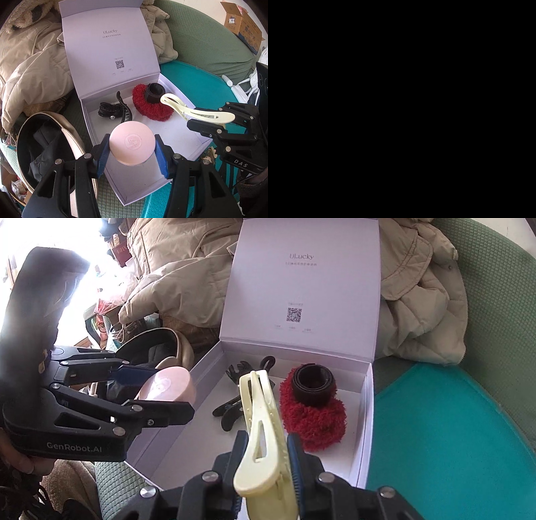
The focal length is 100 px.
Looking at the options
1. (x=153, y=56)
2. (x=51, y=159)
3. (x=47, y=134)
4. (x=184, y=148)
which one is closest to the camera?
(x=51, y=159)

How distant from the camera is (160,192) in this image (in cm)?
15.0

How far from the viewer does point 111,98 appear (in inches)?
10.10

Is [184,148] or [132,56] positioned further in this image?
[132,56]

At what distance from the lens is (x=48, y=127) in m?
0.164

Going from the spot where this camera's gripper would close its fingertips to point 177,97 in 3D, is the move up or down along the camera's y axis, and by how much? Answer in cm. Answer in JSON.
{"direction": "up", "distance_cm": 5.0}

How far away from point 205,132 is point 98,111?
23.6 cm

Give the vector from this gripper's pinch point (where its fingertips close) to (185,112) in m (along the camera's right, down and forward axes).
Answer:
(0.074, -0.029, 0.000)

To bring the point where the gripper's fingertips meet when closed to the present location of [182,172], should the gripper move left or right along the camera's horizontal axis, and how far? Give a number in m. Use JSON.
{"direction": "right", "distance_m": 0.037}

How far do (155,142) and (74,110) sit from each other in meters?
0.239

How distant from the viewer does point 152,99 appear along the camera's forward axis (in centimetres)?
21.1

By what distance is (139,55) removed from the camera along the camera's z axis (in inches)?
9.40

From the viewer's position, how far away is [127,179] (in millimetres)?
166

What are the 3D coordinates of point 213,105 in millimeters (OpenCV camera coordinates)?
(302, -10, 298)

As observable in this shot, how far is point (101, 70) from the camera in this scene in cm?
21.2

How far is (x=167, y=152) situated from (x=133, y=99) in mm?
172

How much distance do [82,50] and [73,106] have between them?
0.156 metres

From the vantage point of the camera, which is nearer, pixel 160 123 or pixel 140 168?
pixel 140 168

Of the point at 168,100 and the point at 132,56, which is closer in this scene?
the point at 168,100

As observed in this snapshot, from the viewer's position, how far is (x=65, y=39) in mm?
158

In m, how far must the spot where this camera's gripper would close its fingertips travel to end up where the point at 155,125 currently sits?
0.122

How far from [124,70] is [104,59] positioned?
0.054 m

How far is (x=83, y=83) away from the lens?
203 mm

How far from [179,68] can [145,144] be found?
16.77 inches

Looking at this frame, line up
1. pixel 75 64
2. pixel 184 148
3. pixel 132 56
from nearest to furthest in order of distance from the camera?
1. pixel 75 64
2. pixel 184 148
3. pixel 132 56

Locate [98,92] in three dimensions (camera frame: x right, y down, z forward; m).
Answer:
(-0.076, -0.035, 0.222)

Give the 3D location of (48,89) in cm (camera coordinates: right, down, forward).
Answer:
(-16.9, -3.8, 15.5)
